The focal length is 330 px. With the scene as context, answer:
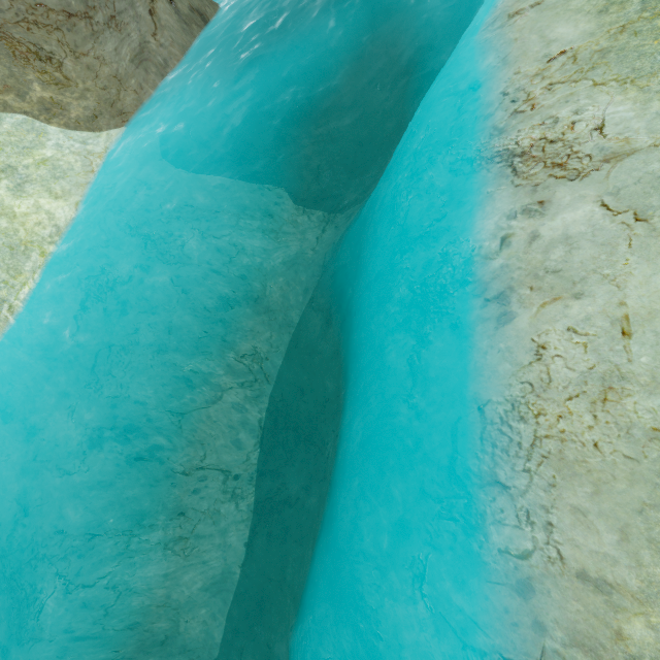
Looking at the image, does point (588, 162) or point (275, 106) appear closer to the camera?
point (588, 162)

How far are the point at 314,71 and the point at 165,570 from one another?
19.5m

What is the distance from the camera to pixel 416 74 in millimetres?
12742

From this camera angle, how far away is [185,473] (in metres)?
10.9

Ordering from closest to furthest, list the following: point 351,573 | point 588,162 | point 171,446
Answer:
1. point 588,162
2. point 351,573
3. point 171,446

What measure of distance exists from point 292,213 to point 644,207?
37.1 ft

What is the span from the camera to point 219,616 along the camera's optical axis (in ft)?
33.7

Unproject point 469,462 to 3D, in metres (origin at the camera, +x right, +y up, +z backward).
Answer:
(1.70, -1.62, -4.02)

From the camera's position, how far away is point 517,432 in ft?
12.3

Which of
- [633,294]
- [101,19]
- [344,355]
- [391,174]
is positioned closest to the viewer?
[633,294]

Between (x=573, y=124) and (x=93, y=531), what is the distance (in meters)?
14.2

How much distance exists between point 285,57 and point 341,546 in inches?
698

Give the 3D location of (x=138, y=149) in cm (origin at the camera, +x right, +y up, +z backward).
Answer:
(-713, 674, -1230)

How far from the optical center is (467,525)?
3.86 meters

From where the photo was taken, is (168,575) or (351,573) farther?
(168,575)

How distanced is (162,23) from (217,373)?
41.5 ft

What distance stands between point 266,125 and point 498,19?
33.8 feet

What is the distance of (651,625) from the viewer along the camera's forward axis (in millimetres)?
2676

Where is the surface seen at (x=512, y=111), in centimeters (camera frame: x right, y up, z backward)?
(291, 349, -528)

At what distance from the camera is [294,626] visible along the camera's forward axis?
752cm

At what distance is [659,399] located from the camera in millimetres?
3119

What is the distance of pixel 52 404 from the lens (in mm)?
10172

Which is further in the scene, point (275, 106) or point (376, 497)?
point (275, 106)
